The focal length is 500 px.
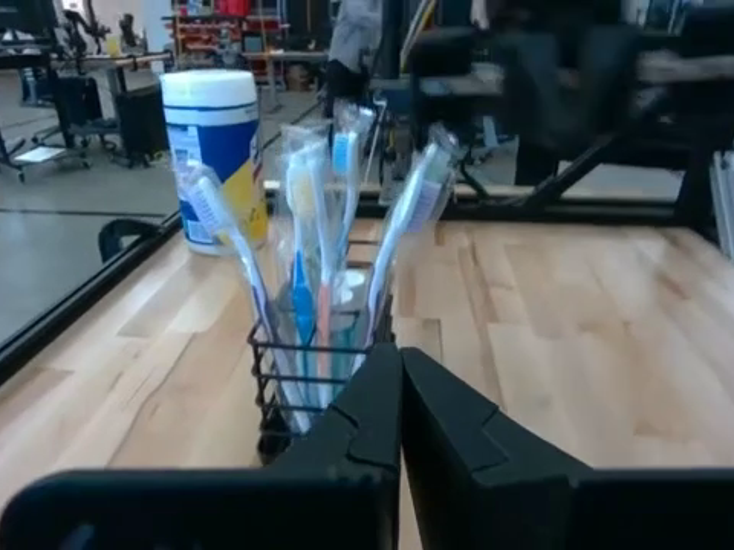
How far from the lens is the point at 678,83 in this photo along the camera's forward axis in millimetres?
271

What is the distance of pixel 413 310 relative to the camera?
0.563 metres

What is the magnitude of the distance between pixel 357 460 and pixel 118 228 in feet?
2.447

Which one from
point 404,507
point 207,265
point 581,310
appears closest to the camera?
point 404,507

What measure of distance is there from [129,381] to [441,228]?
1.675 ft

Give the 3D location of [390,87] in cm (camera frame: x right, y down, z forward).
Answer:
(5.5, -44.6, 118.5)

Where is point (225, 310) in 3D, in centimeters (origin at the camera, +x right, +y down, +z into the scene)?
(-16.1, 4.1, 55.7)

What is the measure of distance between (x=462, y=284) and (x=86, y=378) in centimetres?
42.2

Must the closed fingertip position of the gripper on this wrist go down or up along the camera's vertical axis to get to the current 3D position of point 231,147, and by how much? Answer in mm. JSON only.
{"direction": "up", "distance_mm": 182}

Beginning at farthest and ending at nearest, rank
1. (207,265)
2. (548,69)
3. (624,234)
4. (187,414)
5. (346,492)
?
1. (624,234)
2. (207,265)
3. (187,414)
4. (548,69)
5. (346,492)

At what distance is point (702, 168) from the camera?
75.3cm

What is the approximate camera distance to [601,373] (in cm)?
46.2

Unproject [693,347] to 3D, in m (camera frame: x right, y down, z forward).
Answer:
(0.327, 0.073, 0.501)

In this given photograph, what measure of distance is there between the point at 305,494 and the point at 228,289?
591 millimetres

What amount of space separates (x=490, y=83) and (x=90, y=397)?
15.89 inches

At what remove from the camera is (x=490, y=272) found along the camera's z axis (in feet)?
2.127

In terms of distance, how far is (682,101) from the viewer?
27.6 cm

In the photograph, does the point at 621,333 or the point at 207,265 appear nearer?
the point at 621,333

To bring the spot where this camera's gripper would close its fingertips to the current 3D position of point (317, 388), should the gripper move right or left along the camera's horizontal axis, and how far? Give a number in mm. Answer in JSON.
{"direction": "left", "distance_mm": 40}

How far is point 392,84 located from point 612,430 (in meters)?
0.992

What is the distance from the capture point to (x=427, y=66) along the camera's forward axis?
308 mm

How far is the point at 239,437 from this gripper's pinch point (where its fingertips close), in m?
0.314

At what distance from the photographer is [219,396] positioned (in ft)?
1.398

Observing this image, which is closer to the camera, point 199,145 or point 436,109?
point 436,109

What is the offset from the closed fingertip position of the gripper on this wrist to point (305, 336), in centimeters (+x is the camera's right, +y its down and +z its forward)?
(-4.7, 2.0, 21.1)

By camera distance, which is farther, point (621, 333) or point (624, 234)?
point (624, 234)

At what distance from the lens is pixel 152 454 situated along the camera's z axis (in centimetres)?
36.7
